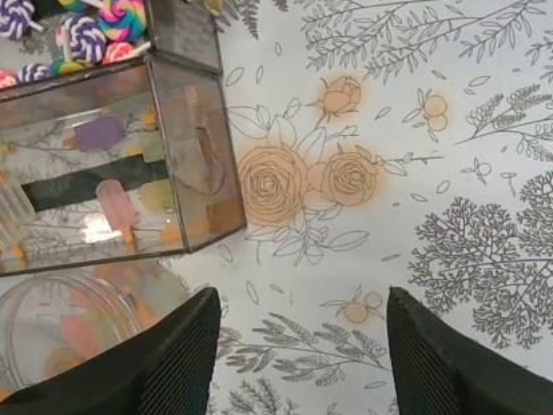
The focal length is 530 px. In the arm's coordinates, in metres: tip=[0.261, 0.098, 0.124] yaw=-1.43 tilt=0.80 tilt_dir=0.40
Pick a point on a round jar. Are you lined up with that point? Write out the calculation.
Round jar: pixel (40, 324)
Spot straight below the gripper: (364, 247)
Gap right in the picture ≈ -0.194 m
Gap up in the picture ≈ -0.052 m
Picture right, in the arm's axes = (cos(yaw), sin(yaw)) = (cos(-1.43), sin(-1.43)) = (0.140, -0.990)
Picture up, in the arm's axes = (-sin(yaw), cos(yaw)) = (0.990, 0.140)
Move = gap right × picture right + gap up × picture up = -0.194 × (0.140, -0.990) + (-0.052) × (0.990, 0.140) = (-0.079, 0.185) m
Goal = tip + move = (0.261, 0.098) + (-0.079, 0.185) = (0.182, 0.283) m
Length of the move = √((-0.079)² + 0.185²) = 0.201 m
Lined up (within 0.02 m)? 0.201 ≥ 0.02, so no
